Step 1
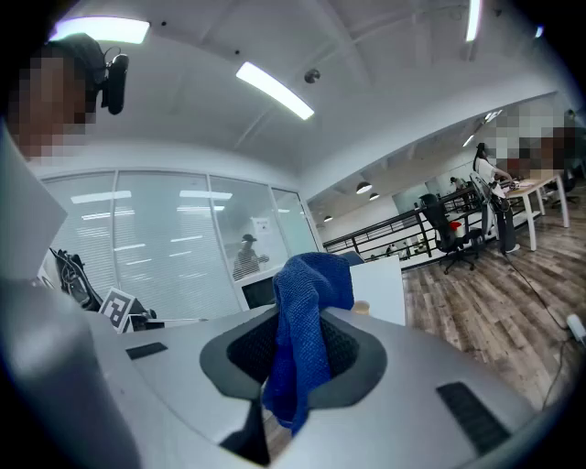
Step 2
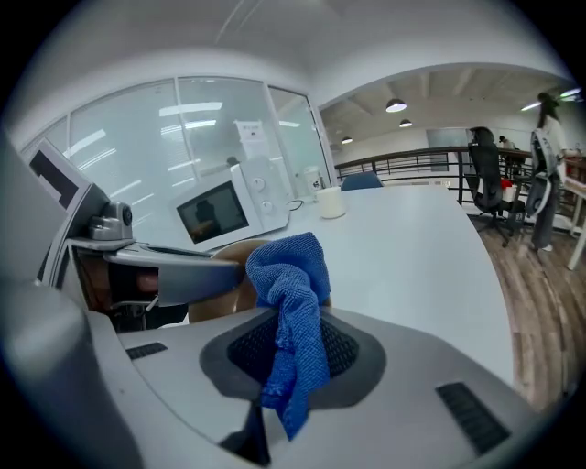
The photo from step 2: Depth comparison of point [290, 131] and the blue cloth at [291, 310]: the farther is point [290, 131].
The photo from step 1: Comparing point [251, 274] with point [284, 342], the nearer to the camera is point [284, 342].
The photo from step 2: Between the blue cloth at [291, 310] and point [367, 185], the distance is 1.21 metres.
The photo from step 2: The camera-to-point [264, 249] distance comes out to 0.10 metres.
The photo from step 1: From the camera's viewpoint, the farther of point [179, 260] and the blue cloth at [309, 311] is point [179, 260].
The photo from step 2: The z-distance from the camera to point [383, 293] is 0.15 metres.
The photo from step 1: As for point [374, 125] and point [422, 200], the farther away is point [374, 125].
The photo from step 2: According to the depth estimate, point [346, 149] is 4.08 metres from the camera.
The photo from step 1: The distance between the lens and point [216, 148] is 1.65 metres.
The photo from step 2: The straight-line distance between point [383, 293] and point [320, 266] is 0.12 metres.
